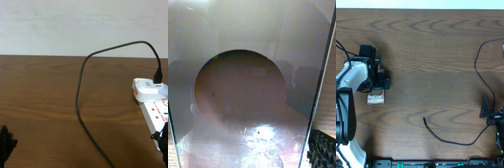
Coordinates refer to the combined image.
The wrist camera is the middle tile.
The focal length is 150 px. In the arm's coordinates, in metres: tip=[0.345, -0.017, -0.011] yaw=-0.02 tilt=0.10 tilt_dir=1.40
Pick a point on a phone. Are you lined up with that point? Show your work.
Phone: at (240, 94)
Going straight down, the gripper lands at: (234, 137)
Gap right in the picture ≈ 0.002 m
Gap up in the picture ≈ 0.032 m
Picture right, in the arm's axes = (cos(yaw), sin(yaw)) = (cos(-0.02), sin(-0.02)) = (1.000, -0.020)
Picture up, in the arm's axes = (-sin(yaw), cos(yaw)) = (0.020, 1.000)
Move = gap right × picture right + gap up × picture up = 0.002 × (1.000, -0.020) + 0.032 × (0.020, 1.000) = (0.003, 0.032) m
Goal = tip + move = (0.345, -0.017) + (0.003, 0.032) = (0.348, 0.015) m
Length of the move = √(0.003² + 0.032²) = 0.032 m
Lined up (within 0.02 m)? 0.032 ≥ 0.02, so no
